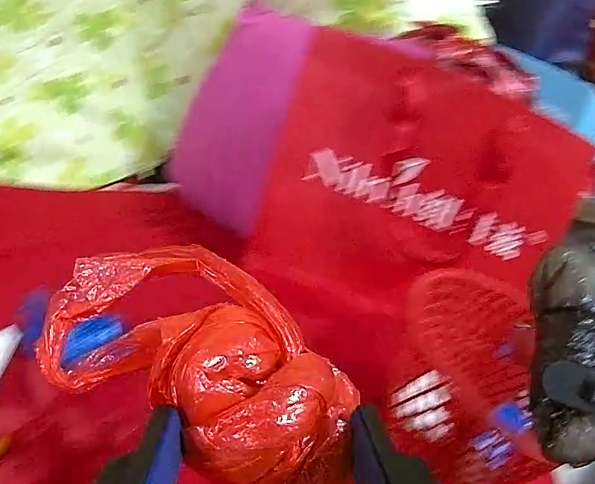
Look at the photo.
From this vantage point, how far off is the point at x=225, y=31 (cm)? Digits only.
81.2
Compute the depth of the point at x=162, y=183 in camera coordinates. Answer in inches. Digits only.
37.2
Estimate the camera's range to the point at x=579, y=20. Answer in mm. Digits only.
694
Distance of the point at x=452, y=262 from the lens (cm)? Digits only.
51.1
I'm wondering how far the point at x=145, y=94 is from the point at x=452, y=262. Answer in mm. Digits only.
763
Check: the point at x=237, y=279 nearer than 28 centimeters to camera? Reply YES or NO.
YES
